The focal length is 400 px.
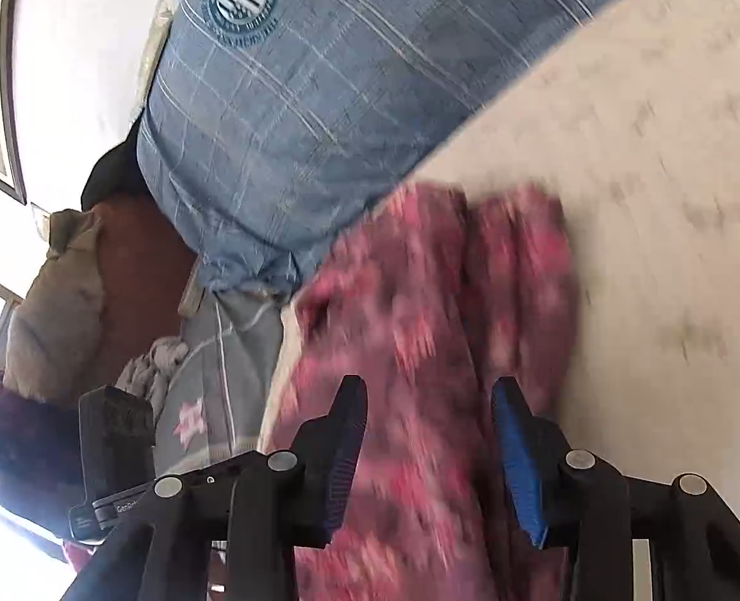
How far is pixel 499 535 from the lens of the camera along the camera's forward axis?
0.351 feet

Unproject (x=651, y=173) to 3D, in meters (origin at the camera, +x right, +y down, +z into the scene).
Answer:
(0.115, -0.052, 0.126)

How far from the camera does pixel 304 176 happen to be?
51.7cm

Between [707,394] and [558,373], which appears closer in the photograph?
[707,394]

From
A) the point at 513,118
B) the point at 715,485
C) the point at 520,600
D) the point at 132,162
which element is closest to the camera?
the point at 715,485

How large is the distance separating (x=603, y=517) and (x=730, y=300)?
0.084 metres

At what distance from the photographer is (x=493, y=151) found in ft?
0.818

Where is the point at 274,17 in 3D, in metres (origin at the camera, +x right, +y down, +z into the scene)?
(-0.131, -0.343, 0.387)

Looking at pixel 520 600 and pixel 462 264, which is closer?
pixel 520 600

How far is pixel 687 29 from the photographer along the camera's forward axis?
12.7cm

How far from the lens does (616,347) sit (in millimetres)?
116

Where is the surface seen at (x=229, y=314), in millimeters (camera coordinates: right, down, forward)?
(-239, 25, 638)

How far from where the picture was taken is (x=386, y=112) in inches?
16.39

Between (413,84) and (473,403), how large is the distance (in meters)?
0.373

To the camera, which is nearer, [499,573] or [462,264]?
[499,573]

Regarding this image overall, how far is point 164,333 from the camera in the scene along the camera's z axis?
730 millimetres

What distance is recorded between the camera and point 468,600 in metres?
0.100

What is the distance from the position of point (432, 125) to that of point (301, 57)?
0.613ft

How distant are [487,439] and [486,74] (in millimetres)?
370

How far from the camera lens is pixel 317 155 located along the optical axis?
48.8cm

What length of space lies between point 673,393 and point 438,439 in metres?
0.079

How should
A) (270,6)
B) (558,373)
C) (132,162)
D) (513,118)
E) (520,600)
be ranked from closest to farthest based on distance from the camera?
(520,600) < (558,373) < (513,118) < (270,6) < (132,162)

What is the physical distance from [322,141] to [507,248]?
0.384m
